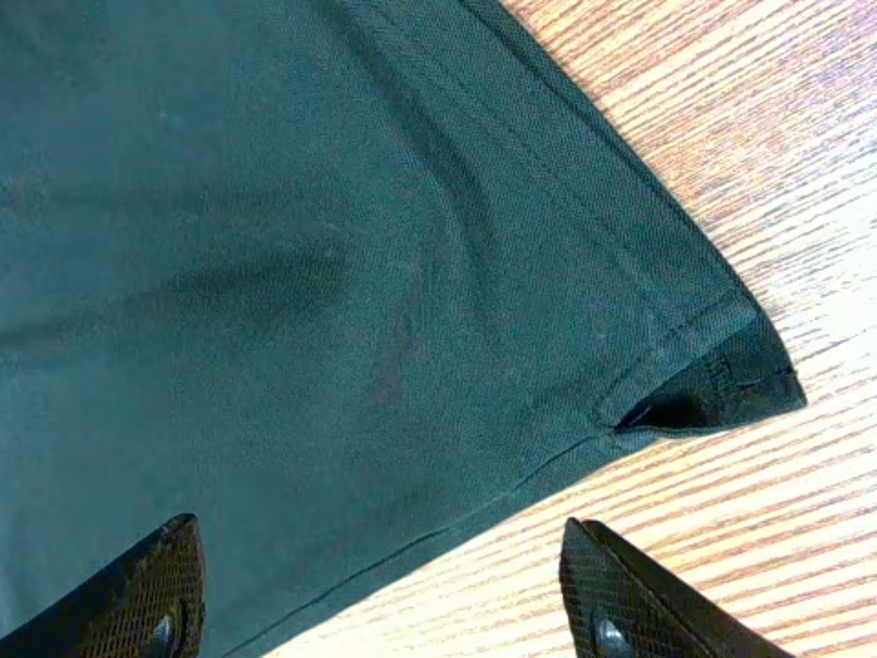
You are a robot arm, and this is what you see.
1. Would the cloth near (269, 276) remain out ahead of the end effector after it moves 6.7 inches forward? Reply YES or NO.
NO
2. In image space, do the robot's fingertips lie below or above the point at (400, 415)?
below
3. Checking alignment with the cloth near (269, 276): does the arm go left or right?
left
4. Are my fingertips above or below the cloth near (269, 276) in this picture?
below
